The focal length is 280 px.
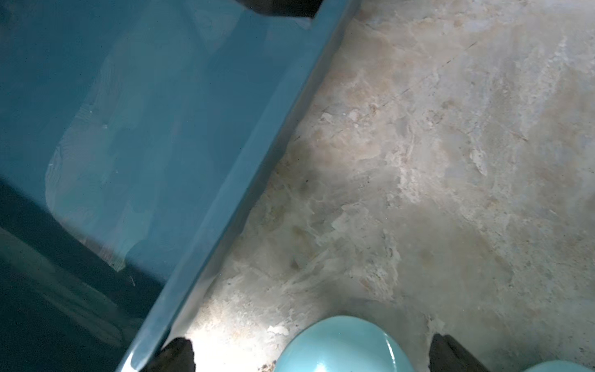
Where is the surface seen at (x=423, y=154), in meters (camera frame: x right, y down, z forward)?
(0.070, -0.016, 0.153)

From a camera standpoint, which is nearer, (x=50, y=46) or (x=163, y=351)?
(x=163, y=351)

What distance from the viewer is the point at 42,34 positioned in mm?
188

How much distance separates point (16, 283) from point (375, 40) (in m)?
0.249

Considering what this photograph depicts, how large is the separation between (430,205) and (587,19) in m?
0.139

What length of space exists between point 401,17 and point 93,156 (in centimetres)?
20.3

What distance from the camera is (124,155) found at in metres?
0.168

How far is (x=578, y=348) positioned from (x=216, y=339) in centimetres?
18.1

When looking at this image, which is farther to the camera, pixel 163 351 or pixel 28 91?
pixel 28 91

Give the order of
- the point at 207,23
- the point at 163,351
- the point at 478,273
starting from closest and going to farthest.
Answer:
the point at 163,351, the point at 478,273, the point at 207,23

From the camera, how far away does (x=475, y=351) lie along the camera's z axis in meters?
0.132

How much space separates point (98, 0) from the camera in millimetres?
188

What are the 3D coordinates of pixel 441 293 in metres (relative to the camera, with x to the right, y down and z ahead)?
(0.074, 0.052, 0.139)

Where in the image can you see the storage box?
(245, 164)

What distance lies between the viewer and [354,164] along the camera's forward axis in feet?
0.514

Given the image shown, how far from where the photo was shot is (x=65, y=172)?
0.558 ft

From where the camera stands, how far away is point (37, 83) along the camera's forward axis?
0.182 meters

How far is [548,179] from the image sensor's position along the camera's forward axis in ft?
0.471
